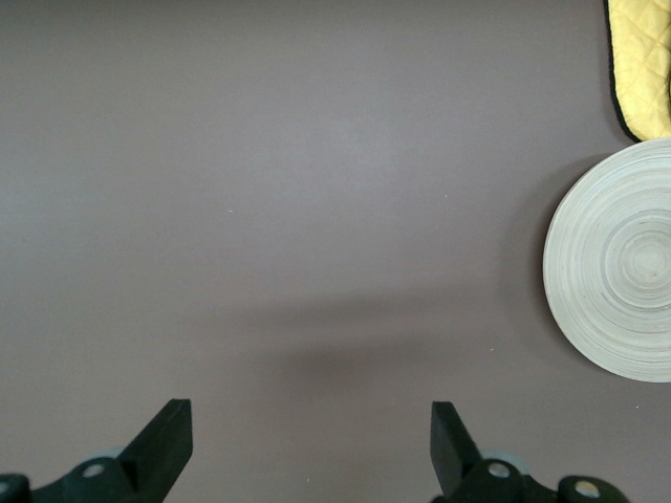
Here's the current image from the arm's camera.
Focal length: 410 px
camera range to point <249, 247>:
53.4 centimetres
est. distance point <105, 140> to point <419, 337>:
48.8 centimetres
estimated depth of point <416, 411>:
54.8 centimetres
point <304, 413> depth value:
55.3 centimetres
